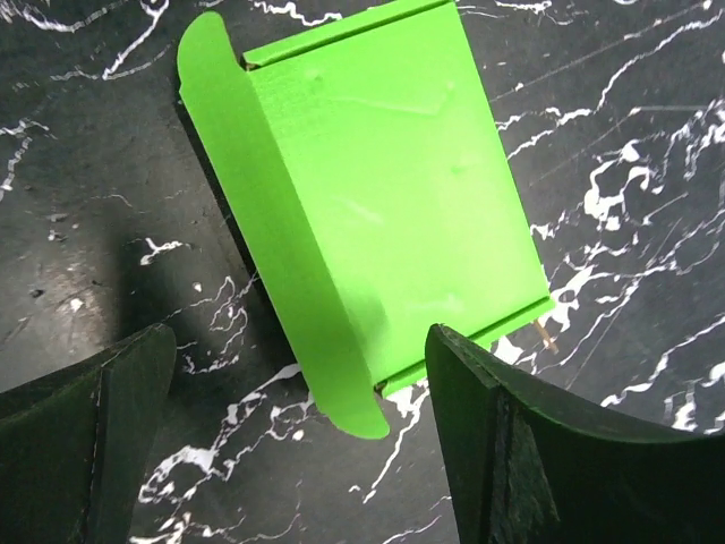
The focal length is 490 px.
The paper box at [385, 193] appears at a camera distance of 174 mm.
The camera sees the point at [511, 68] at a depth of 217 mm.
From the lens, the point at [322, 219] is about 168 mm away.
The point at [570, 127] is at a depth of 229 mm.
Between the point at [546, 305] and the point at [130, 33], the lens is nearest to the point at [130, 33].
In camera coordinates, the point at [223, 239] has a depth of 183 mm.
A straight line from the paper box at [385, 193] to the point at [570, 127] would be 108 mm long.
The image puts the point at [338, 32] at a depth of 165 mm.
